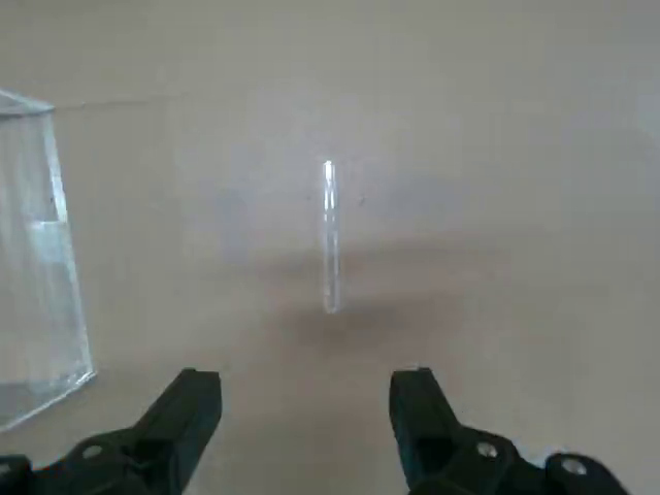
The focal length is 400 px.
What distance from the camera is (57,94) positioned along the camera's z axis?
0.436 metres

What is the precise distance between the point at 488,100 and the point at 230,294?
0.370 meters

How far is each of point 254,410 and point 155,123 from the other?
0.356m

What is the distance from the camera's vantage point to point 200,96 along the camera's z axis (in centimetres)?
44.1

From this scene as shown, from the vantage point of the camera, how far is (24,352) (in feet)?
1.538

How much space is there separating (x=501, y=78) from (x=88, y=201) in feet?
1.605

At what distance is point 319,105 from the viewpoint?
1.461 feet

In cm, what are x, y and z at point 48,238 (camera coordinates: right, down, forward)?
(-32.6, -1.5, 45.4)

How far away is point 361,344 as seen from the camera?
480 mm

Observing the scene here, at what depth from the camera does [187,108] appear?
44.2 cm

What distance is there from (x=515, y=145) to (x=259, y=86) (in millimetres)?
298

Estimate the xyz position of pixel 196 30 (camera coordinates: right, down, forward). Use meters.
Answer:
(-0.149, -0.242, 0.432)

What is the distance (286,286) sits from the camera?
1.539 feet

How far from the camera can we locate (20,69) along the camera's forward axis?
0.432 m

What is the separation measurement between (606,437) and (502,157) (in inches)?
15.06

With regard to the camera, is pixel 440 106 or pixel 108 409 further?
pixel 108 409

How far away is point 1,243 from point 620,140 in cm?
72.3

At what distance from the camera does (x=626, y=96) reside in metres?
0.453

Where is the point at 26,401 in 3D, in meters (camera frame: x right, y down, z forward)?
(-0.349, 0.170, 0.450)
